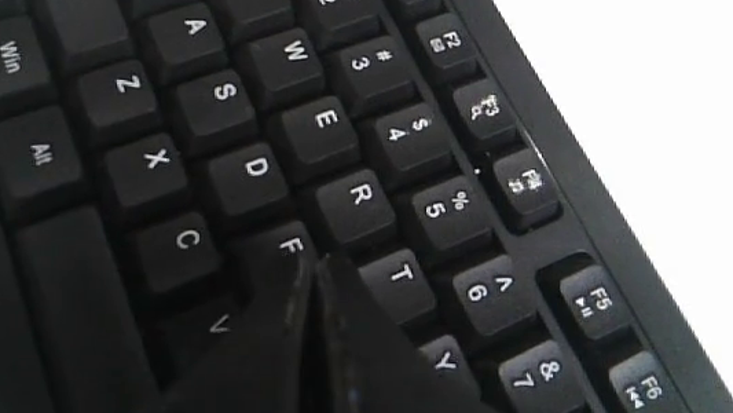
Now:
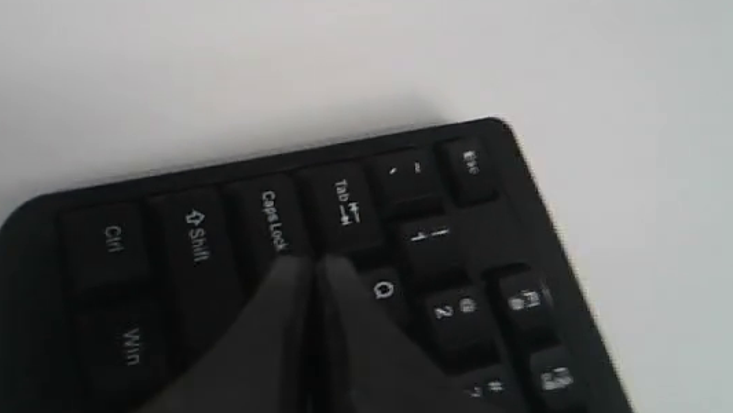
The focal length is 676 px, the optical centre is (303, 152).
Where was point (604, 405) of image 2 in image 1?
[495, 63]
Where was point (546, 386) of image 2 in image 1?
[434, 51]
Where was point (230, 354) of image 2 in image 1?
on the gripper
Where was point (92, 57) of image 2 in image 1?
out of view
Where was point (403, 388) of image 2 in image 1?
on the gripper
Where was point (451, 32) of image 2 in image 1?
out of view
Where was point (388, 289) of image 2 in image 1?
out of view
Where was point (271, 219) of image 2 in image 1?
out of view
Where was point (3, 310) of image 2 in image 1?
out of view
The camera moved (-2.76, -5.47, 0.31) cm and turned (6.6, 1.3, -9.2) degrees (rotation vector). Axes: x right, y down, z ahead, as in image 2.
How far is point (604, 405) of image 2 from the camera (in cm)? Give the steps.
Match in image 1: (495, 63)
Lens distortion: small
With the camera's turn undone = (495, 63) rotated by (-6.6, -1.3, 9.2) degrees = (483, 172)
Parallax in y = 172 − 405 = -233 px
Pixels from centre = 172 − 152 = 20 px
Depth = (focal length × move down − pixels from centre × move ahead) ÷ parallax = (676 × (-5.47) − 20 × 0.31) ÷ (-233) = (-3697.72 − 6.2) ÷ (-233) = -3703.92 ÷ (-233) = 15.9 cm
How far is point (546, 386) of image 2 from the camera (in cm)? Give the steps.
Match in image 1: (434, 51)
Lens distortion: small
With the camera's turn undone = (434, 51) rotated by (-6.6, -1.3, 9.2) degrees = (425, 150)
Parallax in y = 150 − 386 = -236 px
Pixels from centre = 150 − 152 = -2 px
Depth = (focal length × move down − pixels from centre × move ahead) ÷ parallax = (676 × (-5.47) − (-2) × 0.31) ÷ (-236) = (-3697.72 − (-0.62)) ÷ (-236) = -3697.1 ÷ (-236) = 15.7 cm
